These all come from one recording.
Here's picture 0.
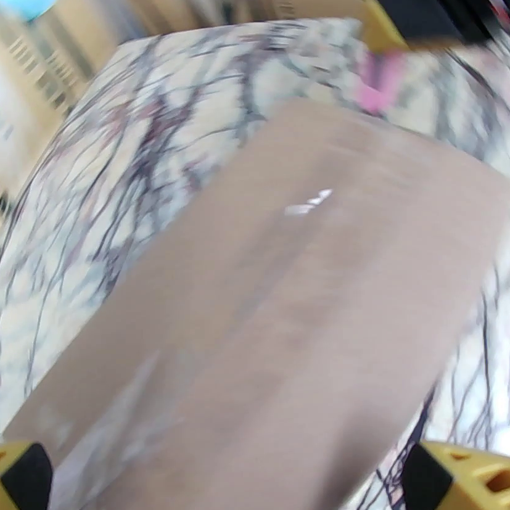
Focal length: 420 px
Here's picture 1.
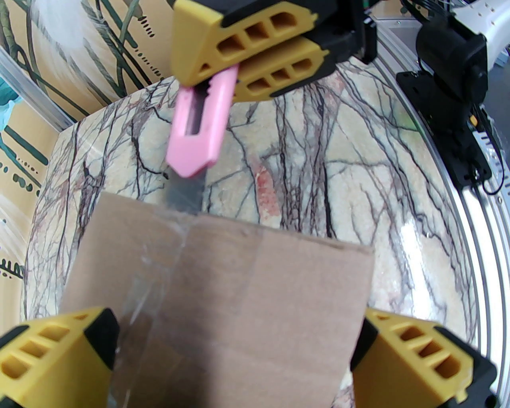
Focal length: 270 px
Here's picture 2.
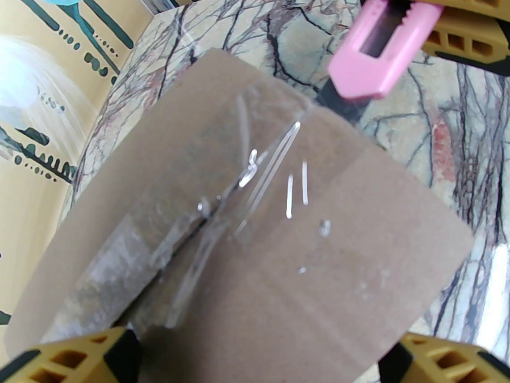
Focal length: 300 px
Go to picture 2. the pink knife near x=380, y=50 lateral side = Right.
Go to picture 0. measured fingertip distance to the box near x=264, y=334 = 5.9 centimetres.
